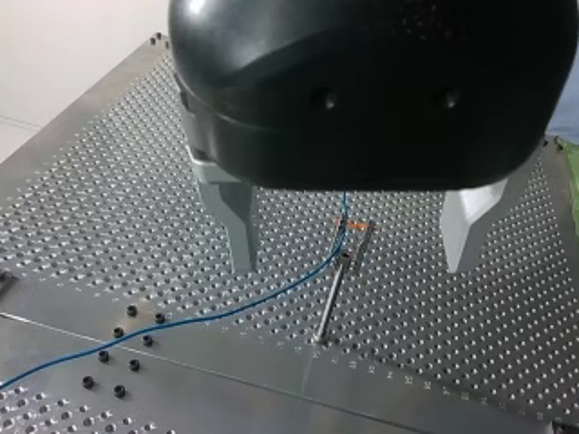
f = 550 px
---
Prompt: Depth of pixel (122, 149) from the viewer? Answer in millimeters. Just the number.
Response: 798

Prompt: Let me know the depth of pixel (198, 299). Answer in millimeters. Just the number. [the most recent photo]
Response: 605

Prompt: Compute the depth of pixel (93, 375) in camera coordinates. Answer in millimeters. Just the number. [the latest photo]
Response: 514

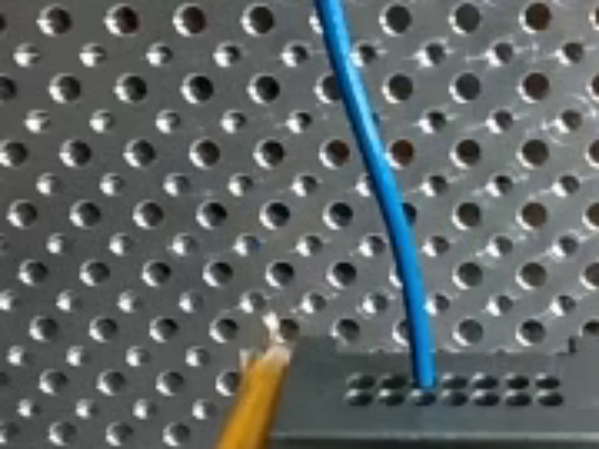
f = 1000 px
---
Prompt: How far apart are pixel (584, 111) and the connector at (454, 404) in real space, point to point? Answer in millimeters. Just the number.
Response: 194

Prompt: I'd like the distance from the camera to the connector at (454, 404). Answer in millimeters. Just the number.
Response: 110

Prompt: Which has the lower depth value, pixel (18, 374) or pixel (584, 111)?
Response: pixel (584, 111)

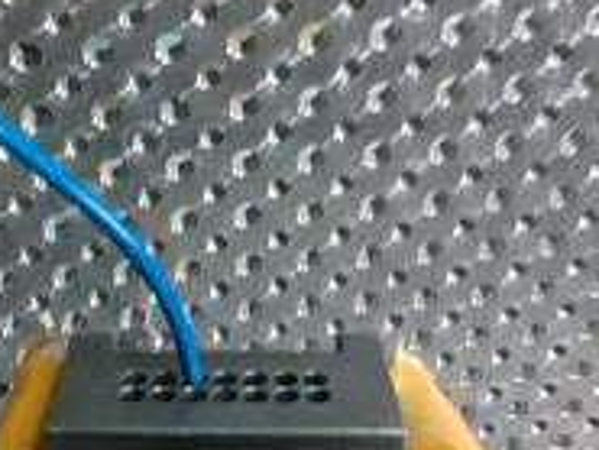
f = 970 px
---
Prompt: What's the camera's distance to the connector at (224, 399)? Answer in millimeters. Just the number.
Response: 114

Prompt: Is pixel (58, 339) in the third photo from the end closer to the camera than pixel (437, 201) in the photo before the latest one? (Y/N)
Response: N

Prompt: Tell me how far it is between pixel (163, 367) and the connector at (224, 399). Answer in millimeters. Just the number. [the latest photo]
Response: 10

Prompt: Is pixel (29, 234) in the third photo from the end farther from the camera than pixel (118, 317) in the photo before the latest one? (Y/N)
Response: Y

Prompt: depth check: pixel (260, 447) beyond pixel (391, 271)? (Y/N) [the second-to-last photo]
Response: N

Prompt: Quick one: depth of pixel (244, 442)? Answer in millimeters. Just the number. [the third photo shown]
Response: 107

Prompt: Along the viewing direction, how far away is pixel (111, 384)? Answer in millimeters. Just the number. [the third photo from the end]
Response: 510

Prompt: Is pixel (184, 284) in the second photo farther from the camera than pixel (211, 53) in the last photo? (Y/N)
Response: Y

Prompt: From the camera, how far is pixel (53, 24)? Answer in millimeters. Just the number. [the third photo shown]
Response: 264

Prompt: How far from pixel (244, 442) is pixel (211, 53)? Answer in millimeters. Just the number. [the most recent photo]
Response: 183

